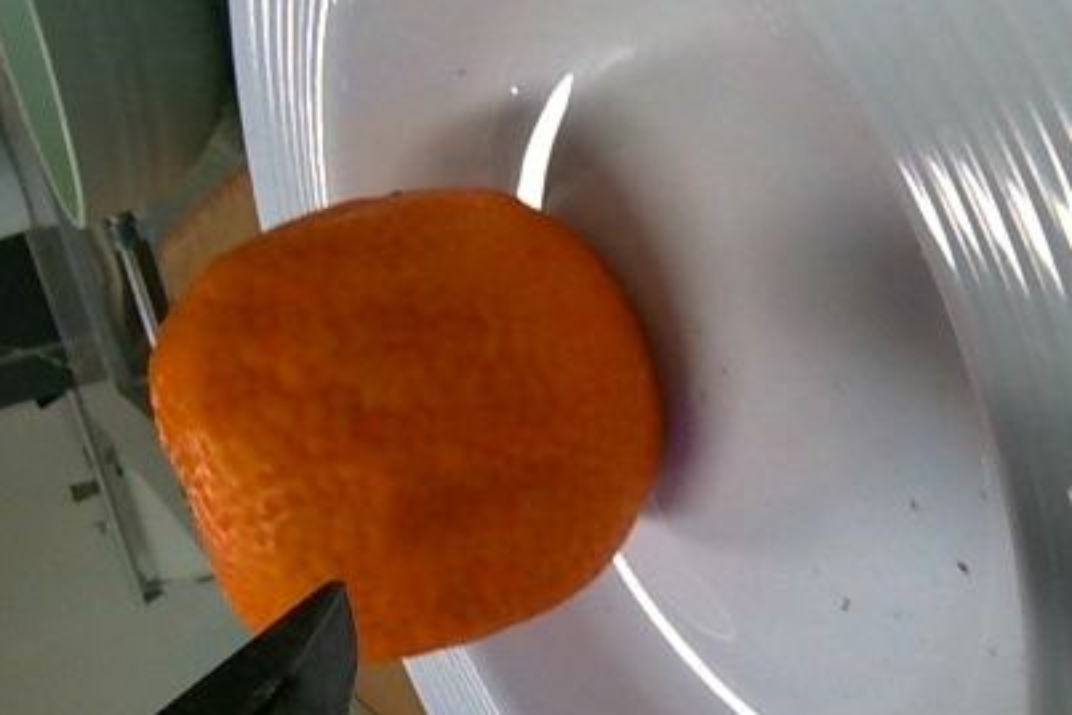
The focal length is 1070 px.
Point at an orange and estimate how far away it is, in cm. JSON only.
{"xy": [409, 404], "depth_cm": 13.5}
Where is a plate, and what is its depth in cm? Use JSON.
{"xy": [985, 670], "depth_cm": 12.4}
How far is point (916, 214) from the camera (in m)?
0.08
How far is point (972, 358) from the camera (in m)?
0.08
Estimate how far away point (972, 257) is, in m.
0.07
